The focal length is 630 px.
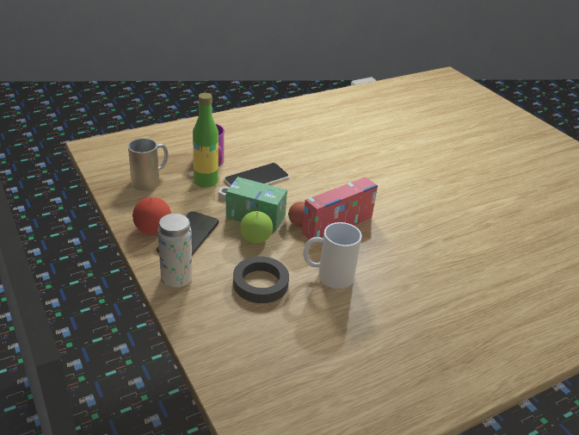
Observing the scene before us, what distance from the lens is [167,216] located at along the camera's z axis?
1.204 meters

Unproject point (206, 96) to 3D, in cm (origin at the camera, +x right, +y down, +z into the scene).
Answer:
(-18.7, -27.4, 142.6)

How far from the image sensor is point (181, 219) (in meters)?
1.201

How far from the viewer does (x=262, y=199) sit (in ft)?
4.569

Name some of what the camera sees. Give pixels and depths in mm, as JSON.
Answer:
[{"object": "box", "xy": [339, 207], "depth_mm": 1390}, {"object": "mug", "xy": [145, 163], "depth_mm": 1468}, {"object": "phone", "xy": [261, 175], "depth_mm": 1587}]

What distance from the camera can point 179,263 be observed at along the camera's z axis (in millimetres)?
1216

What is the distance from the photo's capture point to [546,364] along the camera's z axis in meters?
1.173

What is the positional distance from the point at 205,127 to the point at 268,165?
236 millimetres

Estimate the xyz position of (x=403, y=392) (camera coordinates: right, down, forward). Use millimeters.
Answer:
(194, 299, 1098)

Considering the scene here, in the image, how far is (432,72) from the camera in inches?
85.88

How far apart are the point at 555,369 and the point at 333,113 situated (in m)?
1.000

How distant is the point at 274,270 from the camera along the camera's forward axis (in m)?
1.301

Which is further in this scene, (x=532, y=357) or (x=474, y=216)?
(x=474, y=216)

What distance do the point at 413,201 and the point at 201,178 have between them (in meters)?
0.517

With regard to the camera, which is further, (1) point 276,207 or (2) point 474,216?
(2) point 474,216

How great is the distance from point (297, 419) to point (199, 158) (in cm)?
69.1

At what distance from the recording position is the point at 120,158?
1.620 m
